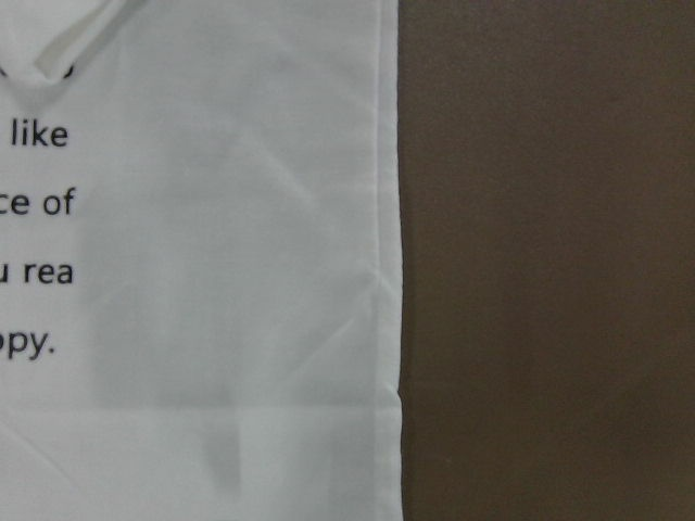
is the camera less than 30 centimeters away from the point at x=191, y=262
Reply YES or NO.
YES
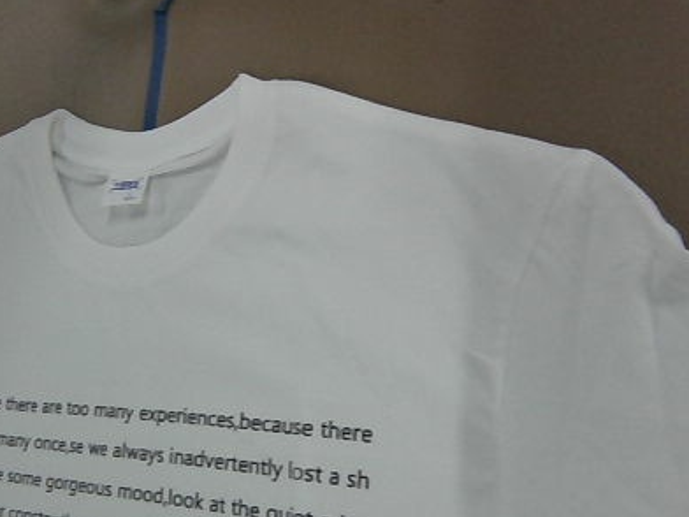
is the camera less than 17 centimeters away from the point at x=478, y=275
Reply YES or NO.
NO
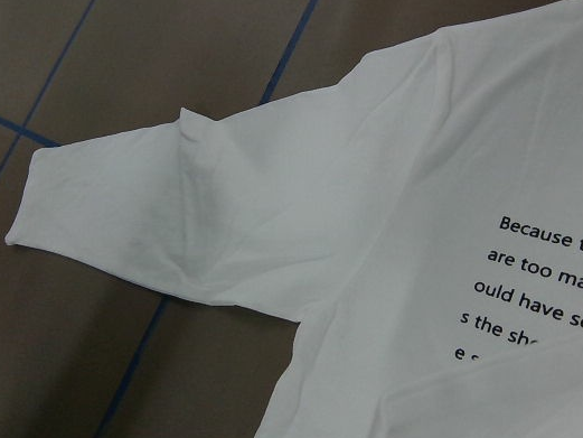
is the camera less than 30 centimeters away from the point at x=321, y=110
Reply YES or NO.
NO
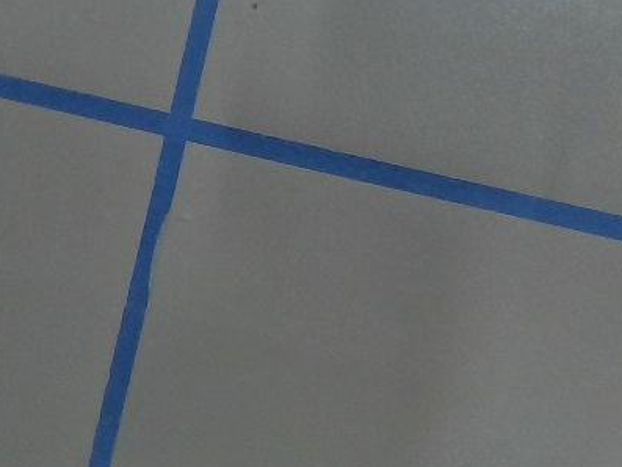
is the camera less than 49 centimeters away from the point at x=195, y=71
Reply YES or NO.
YES
